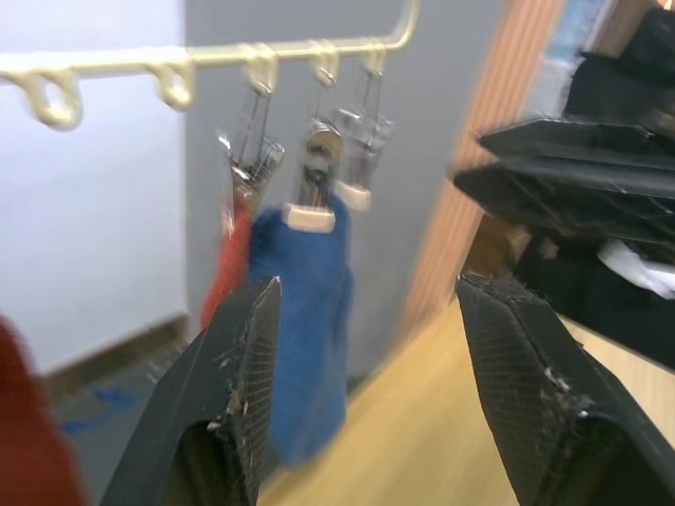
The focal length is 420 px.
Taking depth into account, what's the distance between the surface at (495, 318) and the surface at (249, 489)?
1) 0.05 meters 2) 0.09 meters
1
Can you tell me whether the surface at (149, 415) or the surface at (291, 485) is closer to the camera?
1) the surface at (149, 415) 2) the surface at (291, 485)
1
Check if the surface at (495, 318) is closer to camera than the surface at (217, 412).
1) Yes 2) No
2
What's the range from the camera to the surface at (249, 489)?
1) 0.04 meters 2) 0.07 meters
2
